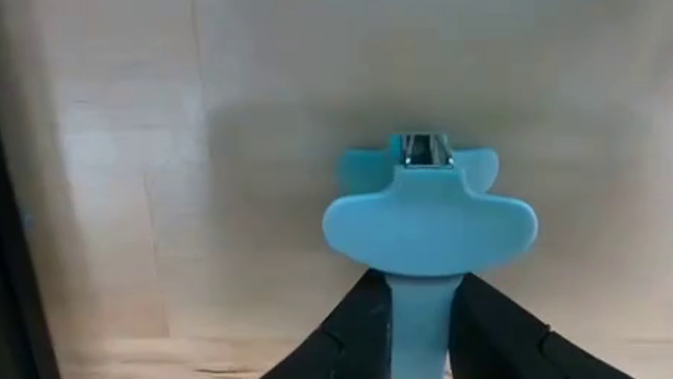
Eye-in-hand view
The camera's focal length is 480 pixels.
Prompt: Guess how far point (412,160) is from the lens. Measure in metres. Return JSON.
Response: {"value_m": 0.092}

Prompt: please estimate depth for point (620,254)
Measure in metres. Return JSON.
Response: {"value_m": 0.111}

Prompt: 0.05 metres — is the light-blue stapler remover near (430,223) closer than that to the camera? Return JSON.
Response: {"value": false}

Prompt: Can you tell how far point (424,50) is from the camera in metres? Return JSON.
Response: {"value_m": 0.106}

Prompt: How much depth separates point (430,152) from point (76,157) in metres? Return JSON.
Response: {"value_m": 0.026}

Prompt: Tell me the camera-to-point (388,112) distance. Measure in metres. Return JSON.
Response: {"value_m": 0.110}

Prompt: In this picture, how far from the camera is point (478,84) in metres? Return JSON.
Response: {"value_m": 0.106}

